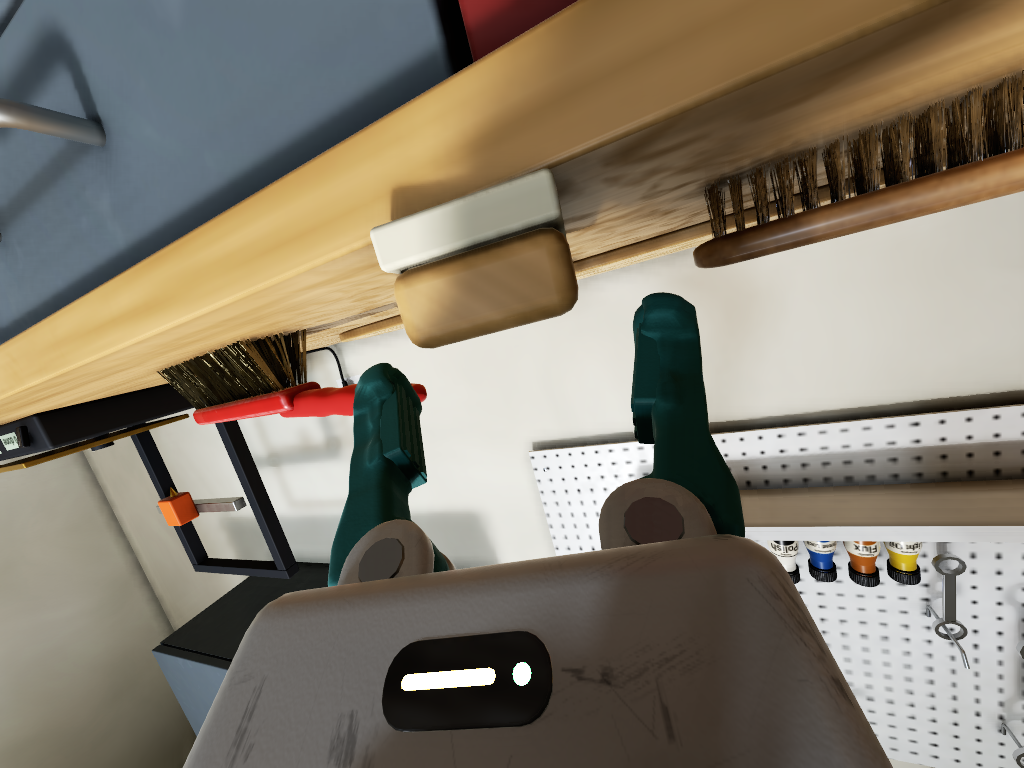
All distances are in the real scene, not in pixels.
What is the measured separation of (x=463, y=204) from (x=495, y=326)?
0.031 m

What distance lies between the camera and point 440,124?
96mm

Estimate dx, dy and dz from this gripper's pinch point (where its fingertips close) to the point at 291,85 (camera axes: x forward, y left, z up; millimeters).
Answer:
(8, 79, 95)

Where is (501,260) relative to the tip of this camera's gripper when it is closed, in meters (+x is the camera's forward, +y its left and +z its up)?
(-0.028, 0.004, 0.022)

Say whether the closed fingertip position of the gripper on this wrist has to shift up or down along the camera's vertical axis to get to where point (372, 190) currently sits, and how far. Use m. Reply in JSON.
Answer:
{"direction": "up", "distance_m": 0.047}

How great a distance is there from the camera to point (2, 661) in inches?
49.39

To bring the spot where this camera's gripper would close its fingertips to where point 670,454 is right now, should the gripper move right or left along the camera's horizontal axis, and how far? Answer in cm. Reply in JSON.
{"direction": "right", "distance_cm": 2.9}

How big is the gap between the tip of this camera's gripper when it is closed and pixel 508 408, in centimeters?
62.7

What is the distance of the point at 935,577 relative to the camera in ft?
1.783

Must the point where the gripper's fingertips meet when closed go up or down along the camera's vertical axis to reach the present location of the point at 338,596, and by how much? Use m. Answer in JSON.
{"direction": "down", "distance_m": 0.039}

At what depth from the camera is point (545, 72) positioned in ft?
0.278

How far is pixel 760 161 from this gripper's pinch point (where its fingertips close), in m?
0.124

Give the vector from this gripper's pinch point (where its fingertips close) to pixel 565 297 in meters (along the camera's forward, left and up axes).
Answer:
(-0.028, -0.012, 0.013)

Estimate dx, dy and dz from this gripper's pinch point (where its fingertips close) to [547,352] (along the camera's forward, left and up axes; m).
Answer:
(0.563, -0.063, 0.049)

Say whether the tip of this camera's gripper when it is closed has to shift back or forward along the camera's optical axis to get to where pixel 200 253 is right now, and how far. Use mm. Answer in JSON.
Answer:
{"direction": "forward", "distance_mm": 18}

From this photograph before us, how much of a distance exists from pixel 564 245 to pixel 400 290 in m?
0.045

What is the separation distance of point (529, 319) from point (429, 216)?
3.6 cm

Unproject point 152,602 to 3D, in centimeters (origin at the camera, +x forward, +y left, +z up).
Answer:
(160.8, 154.1, -93.6)

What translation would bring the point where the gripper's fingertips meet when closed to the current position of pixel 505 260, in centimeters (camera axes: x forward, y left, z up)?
(-2.8, 0.3, 2.2)

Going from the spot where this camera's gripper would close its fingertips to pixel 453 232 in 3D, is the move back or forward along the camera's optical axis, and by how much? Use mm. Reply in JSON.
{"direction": "back", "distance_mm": 28}
